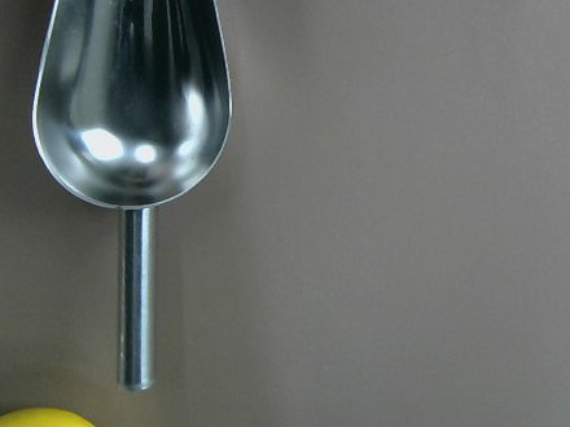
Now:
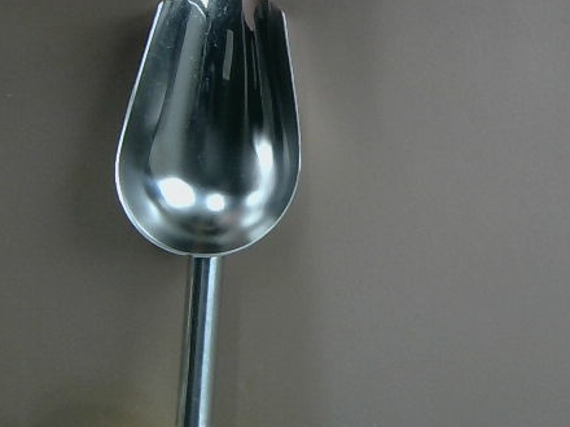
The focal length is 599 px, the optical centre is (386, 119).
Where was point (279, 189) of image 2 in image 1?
[211, 137]
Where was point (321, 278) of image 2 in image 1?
[263, 227]
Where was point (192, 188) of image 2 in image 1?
[119, 139]
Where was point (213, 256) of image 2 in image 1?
[144, 208]
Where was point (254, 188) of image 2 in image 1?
[186, 137]
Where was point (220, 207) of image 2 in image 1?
[151, 158]
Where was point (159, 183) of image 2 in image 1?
[83, 135]
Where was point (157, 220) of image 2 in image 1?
[82, 174]
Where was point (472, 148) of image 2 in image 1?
[410, 87]
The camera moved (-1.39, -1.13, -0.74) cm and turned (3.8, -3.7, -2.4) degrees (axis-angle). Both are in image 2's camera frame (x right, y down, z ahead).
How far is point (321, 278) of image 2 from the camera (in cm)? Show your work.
Match in image 1: (263, 227)
Lens distortion: small
With the camera's turn undone = (263, 227) rotated by (-3.8, 3.7, 2.4) degrees = (296, 263)
Disparity in x = 296 − 321 = -25 px
Pixels from centre = 296 − 386 = -90 px
Depth = (focal length × move right − pixels from centre × move ahead) / disparity = (599 × (-1.39) − (-90) × (-0.74)) / (-25) = (-832.61 − 66.6) / (-25) = -899.21 / (-25) = 36.0 cm
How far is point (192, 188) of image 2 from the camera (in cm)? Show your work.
Match in image 1: (119, 139)
Lens distortion: small
With the camera's turn undone = (119, 139) rotated by (-3.8, 3.7, 2.4) degrees = (162, 168)
Disparity in x = 162 − 192 = -30 px
Pixels from centre = 162 − 386 = -224 px
Depth = (focal length × move right − pixels from centre × move ahead) / disparity = (599 × (-1.39) − (-224) × (-0.74)) / (-30) = (-832.61 − 165.76) / (-30) = -998.37 / (-30) = 33.3 cm
